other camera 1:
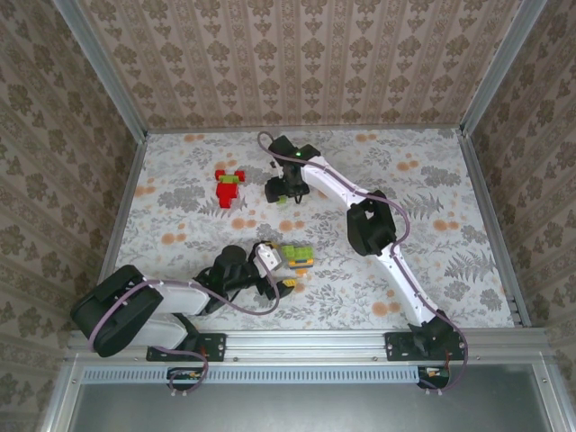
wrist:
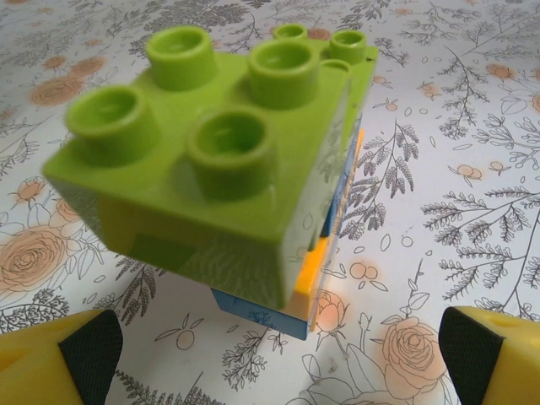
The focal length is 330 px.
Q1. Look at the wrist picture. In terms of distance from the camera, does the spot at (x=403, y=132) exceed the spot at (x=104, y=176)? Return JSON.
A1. {"estimate": true}

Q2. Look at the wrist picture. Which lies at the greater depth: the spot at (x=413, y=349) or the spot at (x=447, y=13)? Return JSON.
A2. {"estimate": "spot at (x=447, y=13)"}

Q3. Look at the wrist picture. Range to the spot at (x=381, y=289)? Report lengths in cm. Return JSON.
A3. {"estimate_cm": 15.6}

